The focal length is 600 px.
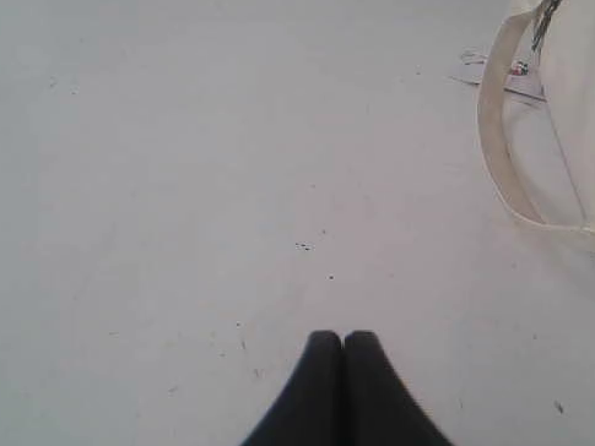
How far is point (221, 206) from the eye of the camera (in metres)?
0.35

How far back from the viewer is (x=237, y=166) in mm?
378

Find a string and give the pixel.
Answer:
(507, 70)

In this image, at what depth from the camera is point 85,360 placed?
0.911 feet

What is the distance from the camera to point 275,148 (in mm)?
391

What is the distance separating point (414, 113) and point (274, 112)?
0.10 metres

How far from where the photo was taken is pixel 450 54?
475 millimetres

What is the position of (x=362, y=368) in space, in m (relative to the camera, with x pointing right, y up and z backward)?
(0.011, -0.024, -0.098)

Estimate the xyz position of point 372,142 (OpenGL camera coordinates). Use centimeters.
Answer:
(4.9, 5.3, -39.2)

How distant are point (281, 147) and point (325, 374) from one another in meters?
0.30

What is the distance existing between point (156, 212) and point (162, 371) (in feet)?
0.35

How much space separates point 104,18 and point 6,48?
3.29 inches

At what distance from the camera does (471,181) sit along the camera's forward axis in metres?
0.36

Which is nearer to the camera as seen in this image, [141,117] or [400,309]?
[400,309]

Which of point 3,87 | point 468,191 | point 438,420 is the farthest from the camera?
point 3,87

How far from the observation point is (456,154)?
1.245ft

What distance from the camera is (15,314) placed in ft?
0.98
